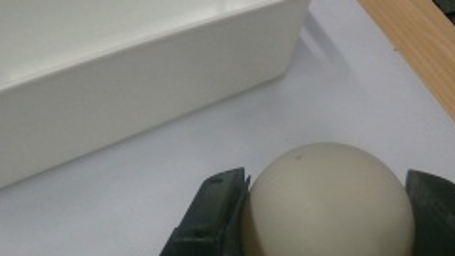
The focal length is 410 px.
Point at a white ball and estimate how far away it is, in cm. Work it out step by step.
Position in the image: (327, 213)
Endpoints: (243, 228), (412, 228)
Span in the image = 412 - 243 = 169 px
Actual span ≈ 3.6 cm
Distance = focal length · actual span / span in the image = 410 · 3.6 / 169 = 8.7 cm
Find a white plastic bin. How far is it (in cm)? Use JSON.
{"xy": [54, 52], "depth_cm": 30.1}
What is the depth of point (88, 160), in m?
0.282
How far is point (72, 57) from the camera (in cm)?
31.5
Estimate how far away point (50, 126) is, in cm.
23.1
